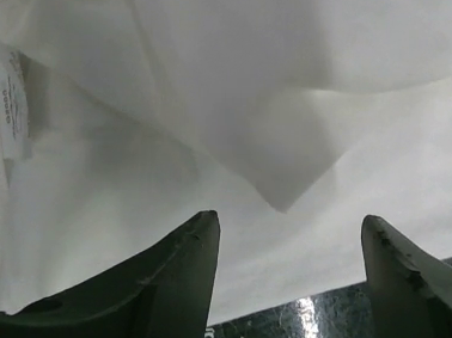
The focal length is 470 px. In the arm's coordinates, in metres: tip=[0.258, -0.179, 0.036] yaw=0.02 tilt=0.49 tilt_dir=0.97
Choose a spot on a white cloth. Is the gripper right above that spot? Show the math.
White cloth: pixel (292, 55)
Where the gripper would land: (272, 195)
Gap right in the image ≈ 0.004 m
Gap up in the image ≈ 0.052 m
Image right, in the arm's axes = (cos(yaw), sin(yaw)) = (cos(0.02), sin(0.02)) = (1.000, 0.020)
Image up, in the arm's axes = (-sin(yaw), cos(yaw)) = (-0.020, 1.000)
Move = gap right · image right + gap up · image up = 0.004 · (1.000, 0.020) + 0.052 · (-0.020, 1.000) = (0.003, 0.052) m
Goal = tip + move = (0.258, -0.179) + (0.003, 0.052) = (0.261, -0.127) m
Distance to move = √(0.003² + 0.052²) = 0.052 m
Lined up (within 0.02 m)? 0.052 ≥ 0.02, so no
